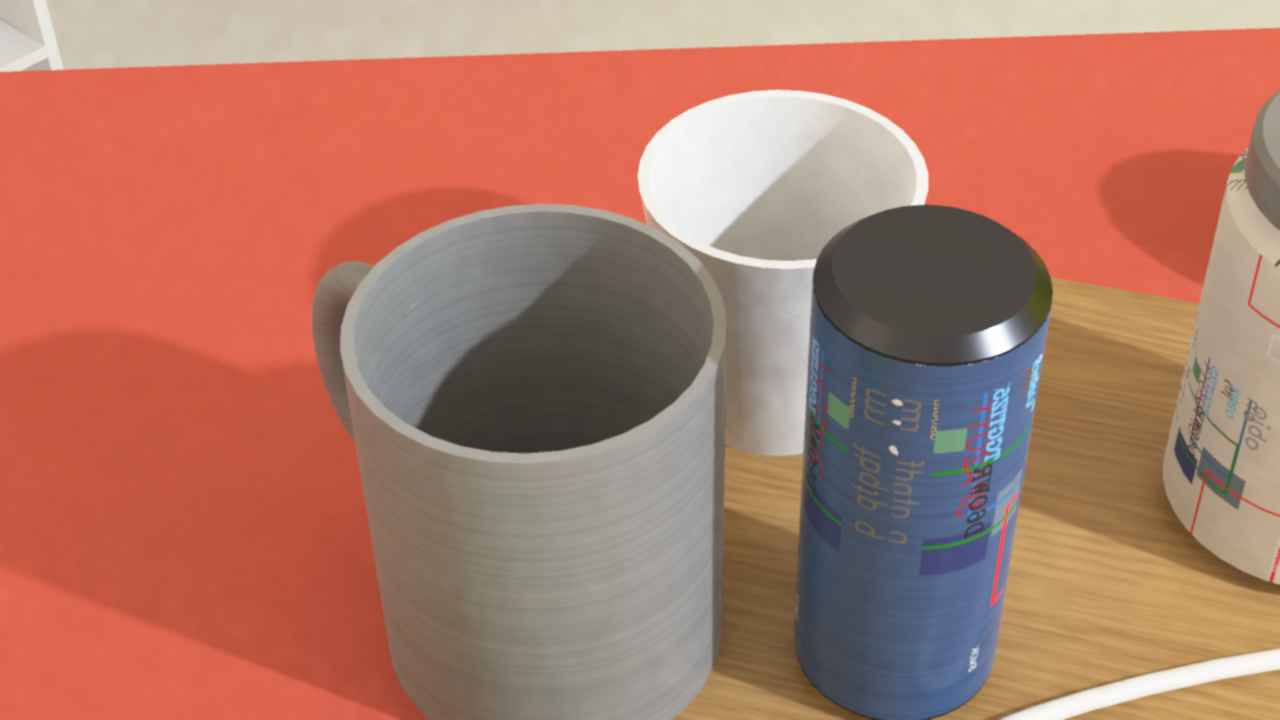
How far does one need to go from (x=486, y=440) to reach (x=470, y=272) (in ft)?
0.198

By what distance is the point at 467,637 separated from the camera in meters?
0.482

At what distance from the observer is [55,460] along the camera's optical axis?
1.941ft

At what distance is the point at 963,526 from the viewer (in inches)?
18.21

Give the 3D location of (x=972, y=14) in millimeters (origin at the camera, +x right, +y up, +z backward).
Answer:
(377, 392, -2266)

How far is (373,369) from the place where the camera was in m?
0.491

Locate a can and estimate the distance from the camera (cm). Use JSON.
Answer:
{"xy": [914, 455], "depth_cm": 44.5}

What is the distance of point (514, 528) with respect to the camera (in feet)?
1.476

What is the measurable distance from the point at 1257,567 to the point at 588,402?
0.186 meters

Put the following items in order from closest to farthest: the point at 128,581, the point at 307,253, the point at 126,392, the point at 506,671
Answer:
1. the point at 506,671
2. the point at 128,581
3. the point at 126,392
4. the point at 307,253

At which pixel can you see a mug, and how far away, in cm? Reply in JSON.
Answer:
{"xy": [542, 535], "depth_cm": 45.1}

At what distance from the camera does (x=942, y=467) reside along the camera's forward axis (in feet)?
1.466

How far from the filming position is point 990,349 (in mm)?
426

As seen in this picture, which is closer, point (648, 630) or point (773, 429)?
point (648, 630)

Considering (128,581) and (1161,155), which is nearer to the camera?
(128,581)

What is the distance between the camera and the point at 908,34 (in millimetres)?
2239

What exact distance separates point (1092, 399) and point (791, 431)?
0.314ft

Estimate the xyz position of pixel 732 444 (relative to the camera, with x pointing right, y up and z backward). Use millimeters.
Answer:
(27, -25, -588)

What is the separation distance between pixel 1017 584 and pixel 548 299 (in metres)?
0.152
